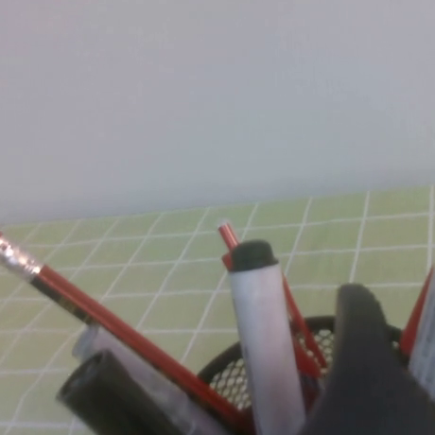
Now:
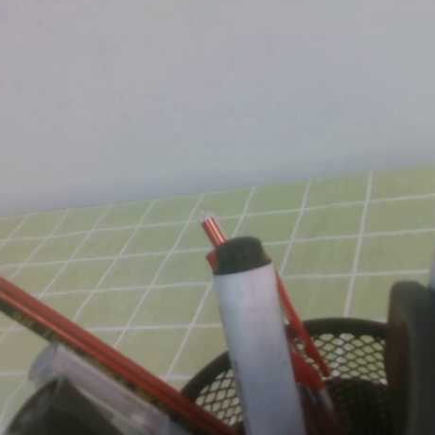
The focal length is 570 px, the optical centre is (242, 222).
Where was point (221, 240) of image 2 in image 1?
[235, 243]
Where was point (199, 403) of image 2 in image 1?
[212, 387]
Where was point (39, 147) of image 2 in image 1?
[54, 159]
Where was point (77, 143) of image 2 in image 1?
[90, 156]
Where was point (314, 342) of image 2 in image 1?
[314, 337]
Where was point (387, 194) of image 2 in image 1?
[383, 212]
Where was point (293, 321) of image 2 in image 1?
[296, 318]
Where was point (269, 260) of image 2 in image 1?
[276, 261]
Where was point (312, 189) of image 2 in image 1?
[313, 206]
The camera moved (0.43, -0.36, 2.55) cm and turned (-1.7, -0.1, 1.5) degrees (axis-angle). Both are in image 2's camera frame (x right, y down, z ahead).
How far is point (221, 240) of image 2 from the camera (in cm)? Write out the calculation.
Same point in image 1: (235, 243)
Lens distortion: small
With the camera's turn undone = (235, 243) rotated by (1.7, 0.1, -1.5) degrees = (236, 226)
Disparity in x = 236 - 221 = 15 px
Pixels from centre = 236 - 242 = -6 px
Depth = (focal length · move right - pixels from centre · move ahead) / disparity = (570 · 0.43 - (-6) · 2.55) / 15 = (245.1 - (-15.3)) / 15 = 260.4 / 15 = 17.4 cm
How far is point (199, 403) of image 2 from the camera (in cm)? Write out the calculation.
Same point in image 1: (212, 387)
Lens distortion: small
With the camera's turn undone = (212, 387) rotated by (1.7, 0.1, -1.5) degrees = (217, 370)
Disparity in y = 370 - 403 = -33 px
Pixels from centre = 370 - 222 = 148 px
Depth = (focal length · move down - pixels from centre · move ahead) / disparity = (570 · (-0.36) - 148 · 2.55) / (-33) = (-205.2 - 377.4) / (-33) = -582.6 / (-33) = 17.7 cm
